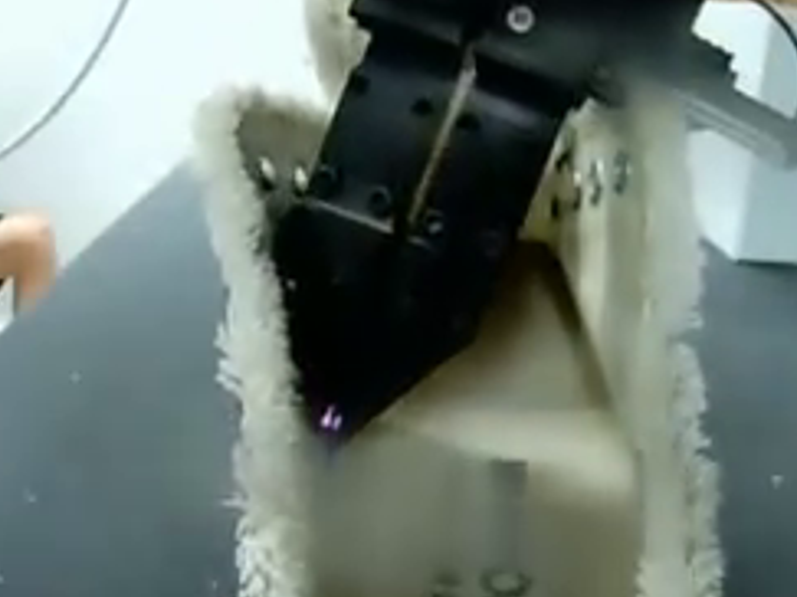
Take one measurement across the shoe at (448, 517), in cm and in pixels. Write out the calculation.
True span ≈ 7.0 cm
Edges: (242, 535), (713, 496)
Apparent span = √((713 − 242)² + (535 − 496)²) = 473 px
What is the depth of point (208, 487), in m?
0.178
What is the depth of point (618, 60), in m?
0.116
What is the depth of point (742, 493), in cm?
18.9
